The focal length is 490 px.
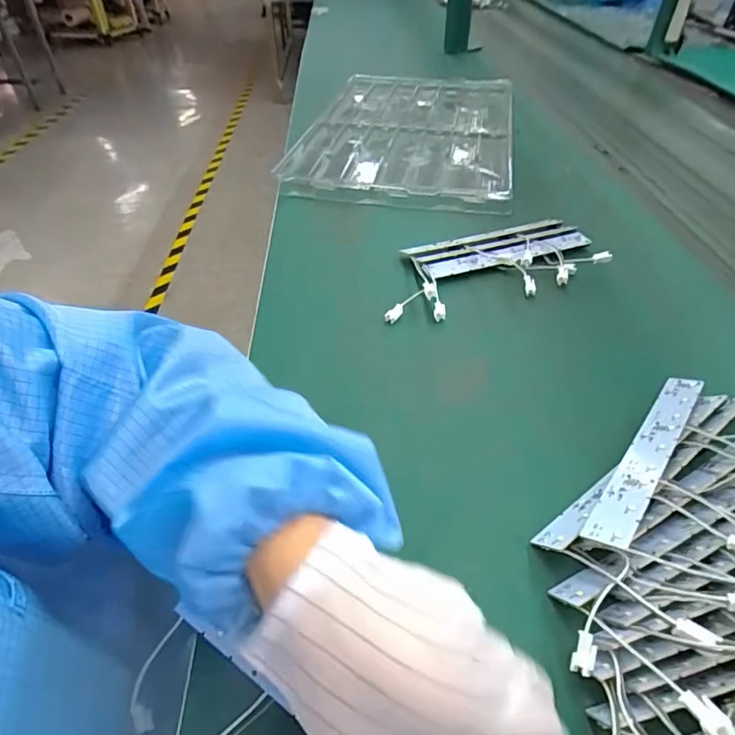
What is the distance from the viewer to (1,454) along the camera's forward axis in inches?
8.43

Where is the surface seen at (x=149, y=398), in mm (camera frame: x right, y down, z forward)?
(-118, 17, 270)

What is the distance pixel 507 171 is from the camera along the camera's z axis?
686 millimetres

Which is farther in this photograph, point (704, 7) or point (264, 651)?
point (704, 7)

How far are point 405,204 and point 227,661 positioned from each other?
20.55 inches

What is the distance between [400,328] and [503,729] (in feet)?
1.074

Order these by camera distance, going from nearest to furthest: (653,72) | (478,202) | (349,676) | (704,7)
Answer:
(349,676), (478,202), (653,72), (704,7)

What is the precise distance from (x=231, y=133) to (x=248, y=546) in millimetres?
2725

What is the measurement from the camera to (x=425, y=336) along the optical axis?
1.475ft

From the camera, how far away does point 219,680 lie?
24.6 centimetres

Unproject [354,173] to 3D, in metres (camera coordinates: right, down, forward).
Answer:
(-0.017, -0.265, 0.679)

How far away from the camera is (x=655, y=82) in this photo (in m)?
1.089

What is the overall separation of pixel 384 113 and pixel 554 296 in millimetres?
545

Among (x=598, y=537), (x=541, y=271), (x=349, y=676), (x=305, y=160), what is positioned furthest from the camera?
(x=305, y=160)

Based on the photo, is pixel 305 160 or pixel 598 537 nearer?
pixel 598 537

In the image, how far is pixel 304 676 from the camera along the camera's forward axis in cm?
17.8

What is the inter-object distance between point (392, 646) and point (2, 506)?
0.182 m

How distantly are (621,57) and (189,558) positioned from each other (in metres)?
1.501

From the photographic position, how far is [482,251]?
519 millimetres

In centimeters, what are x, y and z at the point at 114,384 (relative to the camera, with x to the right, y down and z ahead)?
(-13.6, 0.9, 27.1)

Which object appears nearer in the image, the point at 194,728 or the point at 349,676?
the point at 349,676

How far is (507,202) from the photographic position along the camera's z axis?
605 millimetres

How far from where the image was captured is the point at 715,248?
54.9 cm
